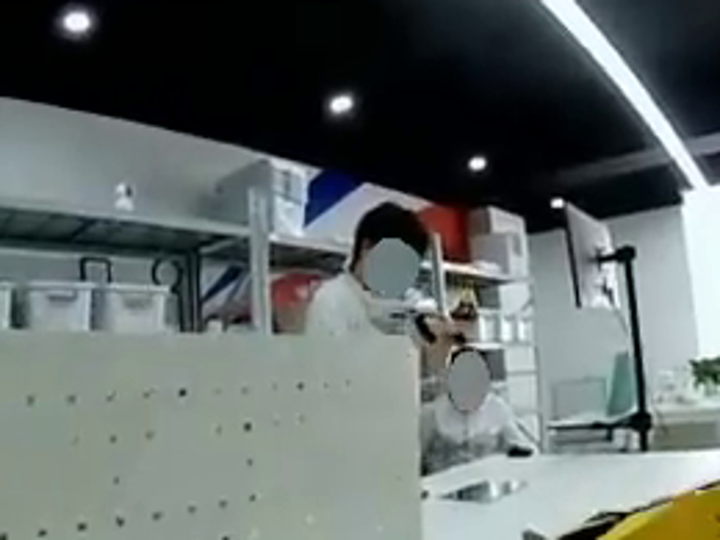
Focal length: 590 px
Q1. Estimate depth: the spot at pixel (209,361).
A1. 380 mm

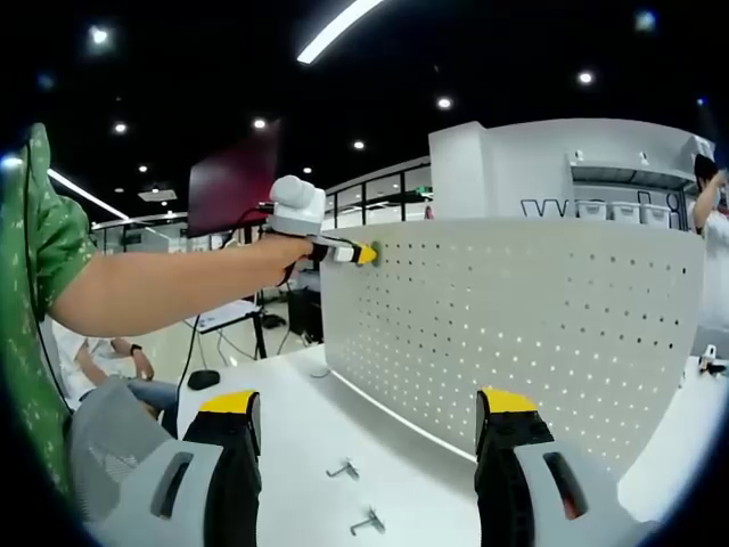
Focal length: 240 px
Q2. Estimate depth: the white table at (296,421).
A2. 410 mm

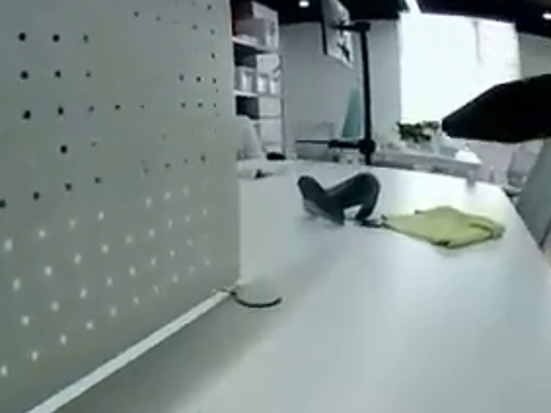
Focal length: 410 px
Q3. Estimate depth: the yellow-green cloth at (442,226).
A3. 754 mm

